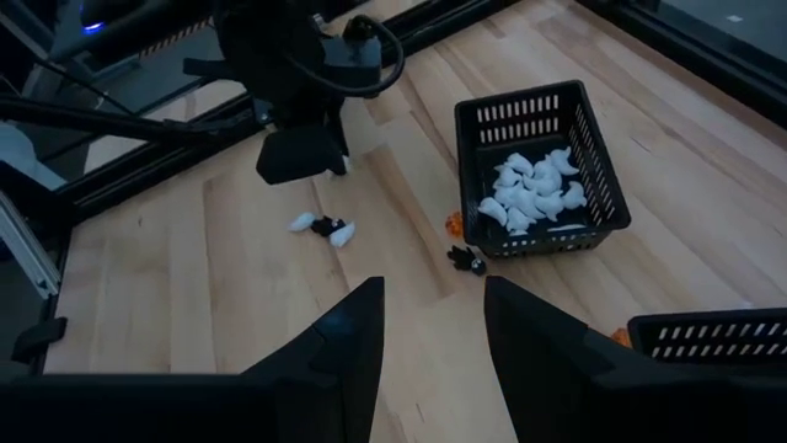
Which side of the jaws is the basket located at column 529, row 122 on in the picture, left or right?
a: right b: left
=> a
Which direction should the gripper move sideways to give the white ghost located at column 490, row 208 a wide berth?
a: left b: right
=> a
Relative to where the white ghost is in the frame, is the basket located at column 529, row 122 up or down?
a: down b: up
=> b
